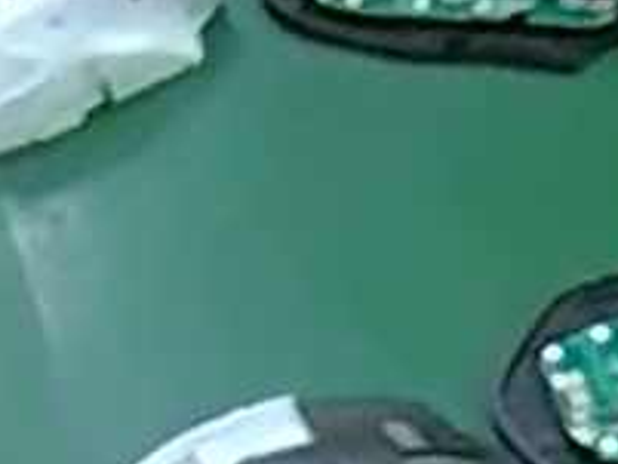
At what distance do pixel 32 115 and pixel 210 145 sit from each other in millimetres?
49

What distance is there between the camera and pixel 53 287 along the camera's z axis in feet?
1.81

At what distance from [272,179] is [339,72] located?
0.135 feet

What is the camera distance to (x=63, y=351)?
54.0 cm

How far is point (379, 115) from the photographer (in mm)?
586

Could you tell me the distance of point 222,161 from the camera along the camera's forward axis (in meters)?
0.58

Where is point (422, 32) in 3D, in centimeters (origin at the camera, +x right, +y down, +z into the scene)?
(3.2, -5.7, 60.2)

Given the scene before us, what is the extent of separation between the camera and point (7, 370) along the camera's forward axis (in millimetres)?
535

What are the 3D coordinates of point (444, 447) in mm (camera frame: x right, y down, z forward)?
(29, 47, 462)

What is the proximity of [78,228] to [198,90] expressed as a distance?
2.26 inches

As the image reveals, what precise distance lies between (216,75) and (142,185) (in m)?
0.04

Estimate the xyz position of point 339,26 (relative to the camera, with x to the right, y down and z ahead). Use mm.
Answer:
(9, -59, 608)

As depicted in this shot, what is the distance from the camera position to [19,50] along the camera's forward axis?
0.56 metres

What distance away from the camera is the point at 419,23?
60.3 centimetres

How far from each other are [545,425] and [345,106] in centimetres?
13.4

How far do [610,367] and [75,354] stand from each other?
13.7 cm

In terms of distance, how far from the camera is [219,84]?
0.60m

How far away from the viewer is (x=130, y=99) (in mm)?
589
